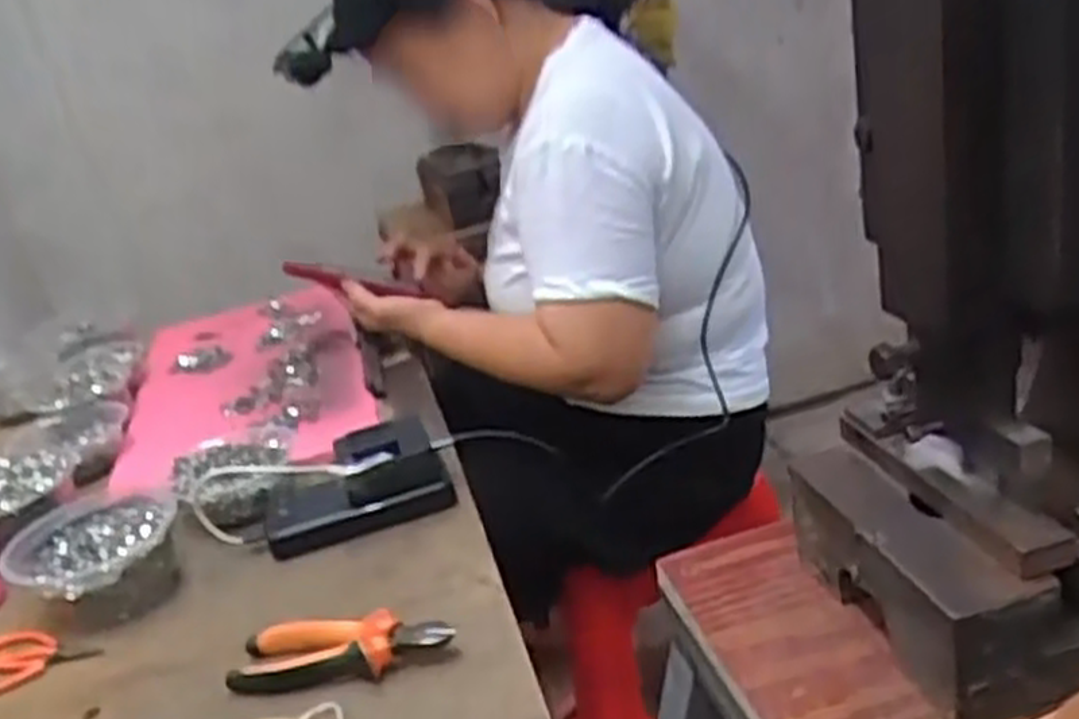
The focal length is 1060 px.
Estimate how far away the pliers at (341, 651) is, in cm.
69.3
